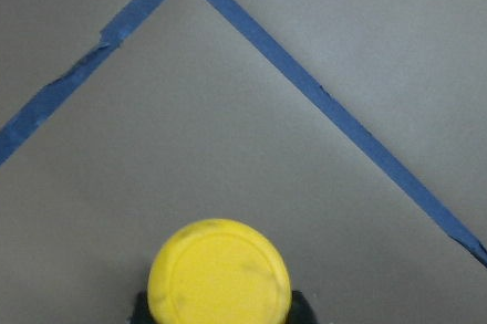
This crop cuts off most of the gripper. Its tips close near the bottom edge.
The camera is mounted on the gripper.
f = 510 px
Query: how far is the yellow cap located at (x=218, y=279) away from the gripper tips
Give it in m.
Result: 0.019
